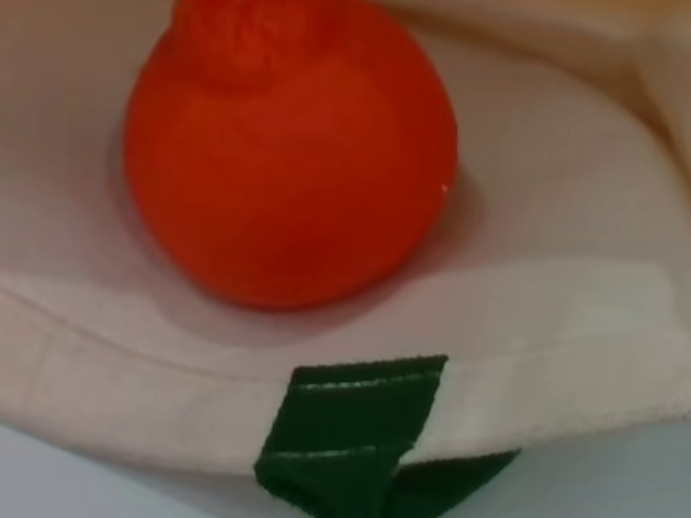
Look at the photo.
Relative to the camera, the spot at pixel x=116, y=383 sits at a depth of 26.4 cm.
Straight-line distance, the spot at pixel x=217, y=315 to the spot at pixel x=302, y=166: 5.3 cm.
From where the picture was taken, the spot at pixel x=635, y=446 is about 28.0 cm away.
Between the spot at pixel x=542, y=473 and the spot at pixel x=149, y=143, the distance is 13.3 cm.
The real-world distance between the spot at pixel x=635, y=446 and the spot at pixel x=116, y=383 is approximately 14.1 cm.
The range from the camera to the spot at pixel x=542, y=473 is 27.0 cm.
Seen from the camera, the spot at pixel x=234, y=143 lies at a depth of 24.6 cm.
